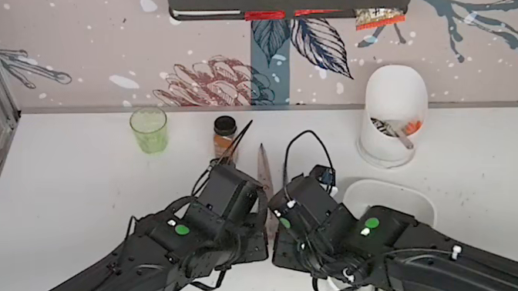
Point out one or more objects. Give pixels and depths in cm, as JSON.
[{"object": "green plastic cup", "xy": [150, 125], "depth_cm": 113.4}, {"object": "white round container", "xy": [398, 93], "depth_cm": 107.4}, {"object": "small snack packet", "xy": [364, 18], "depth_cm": 91.0}]
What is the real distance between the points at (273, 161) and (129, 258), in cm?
61.0
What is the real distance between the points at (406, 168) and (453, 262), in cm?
59.0
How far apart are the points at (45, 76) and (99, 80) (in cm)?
11.6
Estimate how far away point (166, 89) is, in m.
1.250
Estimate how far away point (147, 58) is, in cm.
119.2
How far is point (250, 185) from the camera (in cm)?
65.9
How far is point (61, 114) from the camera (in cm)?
126.2
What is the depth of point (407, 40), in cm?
117.9
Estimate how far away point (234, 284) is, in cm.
96.5
